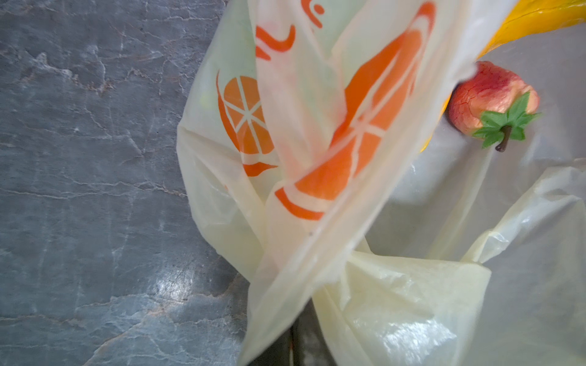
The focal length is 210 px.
**Question:** Estimate the distance between the camera and the red apple at pixel (488, 95).
[A] 645 millimetres
[B] 416 millimetres
[C] 173 millimetres
[D] 268 millimetres
**Answer:** C

**Question:** Which is the more faraway one, pixel (188, 328) or pixel (449, 191)?
[A] pixel (449, 191)
[B] pixel (188, 328)
**Answer:** A

**Question:** Estimate how far from the lens pixel (136, 330) is.
[A] 120 millimetres
[B] 496 millimetres
[C] 244 millimetres
[D] 1011 millimetres
**Answer:** A

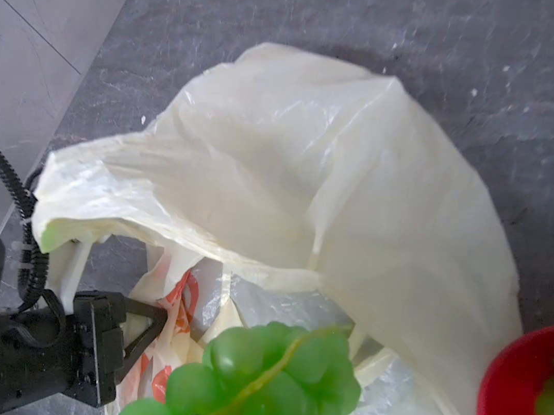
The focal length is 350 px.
**Question:** Estimate the distance between the camera and the red flower-shaped plate at pixel (529, 408).
[A] 113 millimetres
[B] 209 millimetres
[C] 61 millimetres
**Answer:** B

**Question:** Which is the more faraway one, pixel (44, 199) or pixel (507, 68)?
[A] pixel (507, 68)
[B] pixel (44, 199)
**Answer:** A

**Question:** Estimate how far from the lens pixel (349, 66) is.
[A] 243 millimetres
[B] 449 millimetres
[C] 831 millimetres
**Answer:** A

